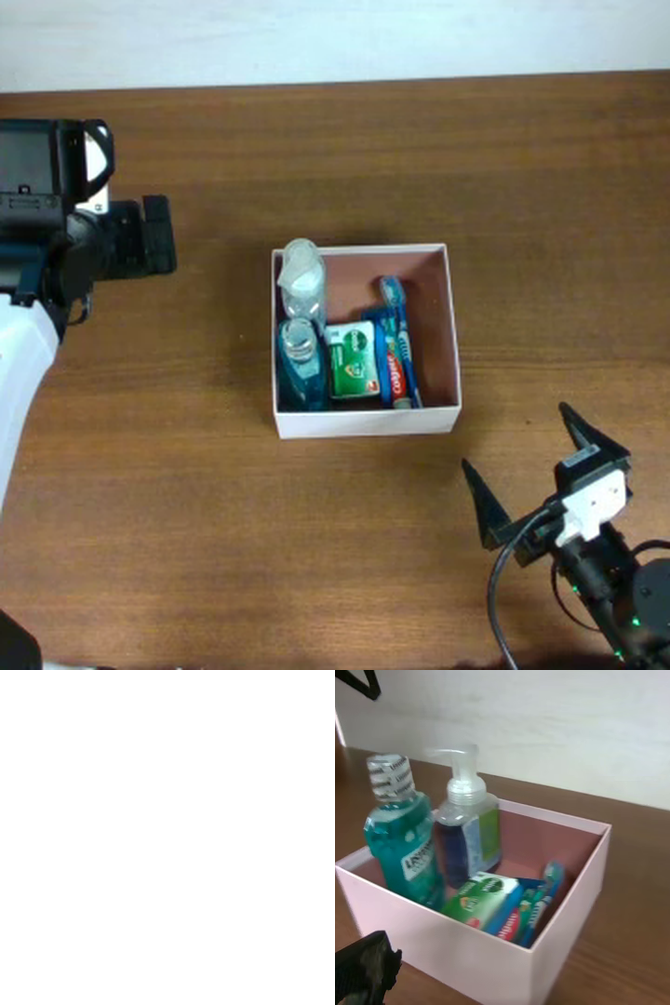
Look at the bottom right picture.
The distance from the camera to the mouthwash located at (409, 851) is 26 cm.
Measured along the approach axis, the fingertips are short of the container located at (562, 921) by 11 cm.
For the fingers to line up with the mouthwash located at (409, 851), the hand should shift 11 cm left.
In the photo, the container located at (562, 921) is found to the right of the gripper.
